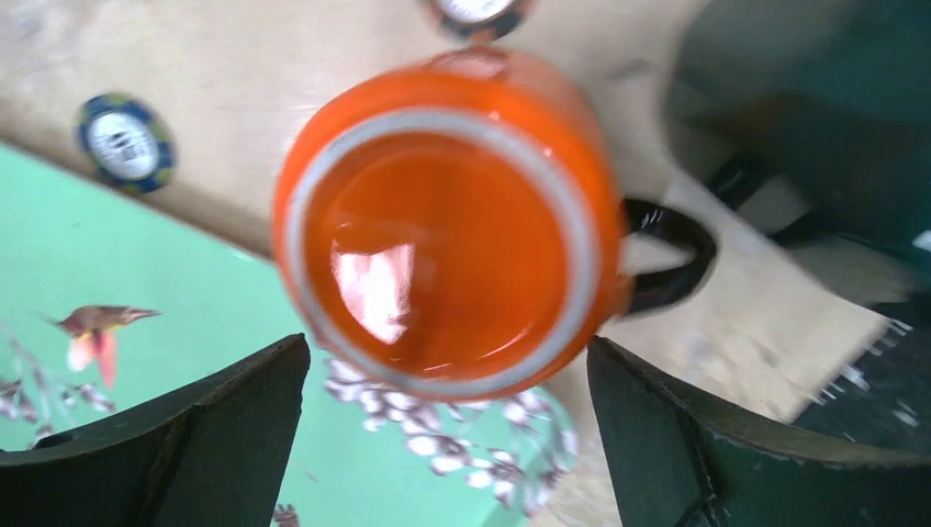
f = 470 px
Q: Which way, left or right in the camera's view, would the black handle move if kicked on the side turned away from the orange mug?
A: left
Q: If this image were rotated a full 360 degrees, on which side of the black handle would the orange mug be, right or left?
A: left
